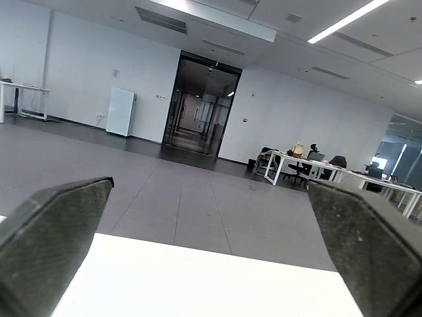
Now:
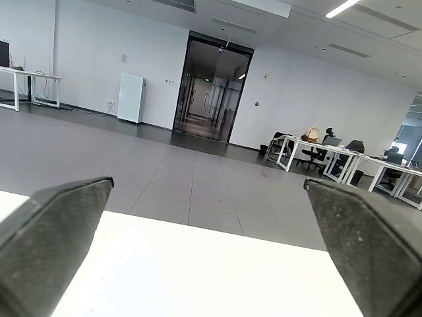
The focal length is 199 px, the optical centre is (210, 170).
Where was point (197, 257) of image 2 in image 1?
[174, 276]
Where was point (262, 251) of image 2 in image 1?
[238, 269]
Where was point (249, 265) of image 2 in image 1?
[225, 284]
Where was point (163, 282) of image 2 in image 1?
[138, 302]
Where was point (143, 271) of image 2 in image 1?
[118, 292]
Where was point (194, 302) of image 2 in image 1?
out of view
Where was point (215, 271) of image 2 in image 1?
[191, 290]
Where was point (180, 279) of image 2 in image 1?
[155, 299]
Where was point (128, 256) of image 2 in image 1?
[105, 277]
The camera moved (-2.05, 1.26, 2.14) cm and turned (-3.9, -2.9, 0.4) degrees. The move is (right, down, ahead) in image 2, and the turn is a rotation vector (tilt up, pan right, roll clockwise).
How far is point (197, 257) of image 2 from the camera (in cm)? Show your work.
Same point in image 1: (174, 276)
Lens distortion: small
With the camera's turn undone = (174, 276) rotated by (3.9, 2.9, -0.4) degrees = (186, 259)
Disparity in x = 186 - 197 = -11 px
Pixels from centre = 186 - 210 = -24 px
Depth = (focal length * move right - pixels from centre * move ahead) / disparity = (199 * (-2.05) - (-24) * 2.14) / (-11) = (-407.95 - (-51.36)) / (-11) = -356.59 / (-11) = 32.4 cm
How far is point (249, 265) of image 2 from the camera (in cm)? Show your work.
Same point in image 1: (225, 284)
Lens distortion: small
With the camera's turn undone = (225, 284) rotated by (3.9, 2.9, -0.4) degrees = (235, 267)
Disparity in x = 235 - 249 = -14 px
Pixels from centre = 235 - 210 = 25 px
Depth = (focal length * move right - pixels from centre * move ahead) / disparity = (199 * (-2.05) - 25 * 2.14) / (-14) = (-407.95 - 53.5) / (-14) = -461.45 / (-14) = 33.0 cm
